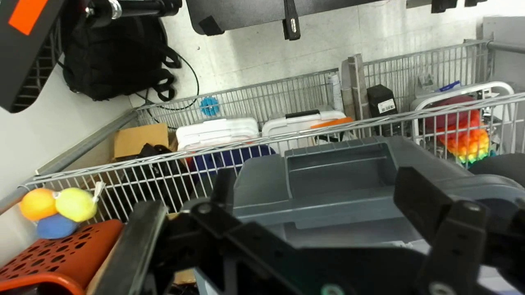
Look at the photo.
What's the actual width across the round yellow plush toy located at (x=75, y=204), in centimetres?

9

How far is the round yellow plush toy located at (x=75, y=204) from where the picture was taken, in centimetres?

65

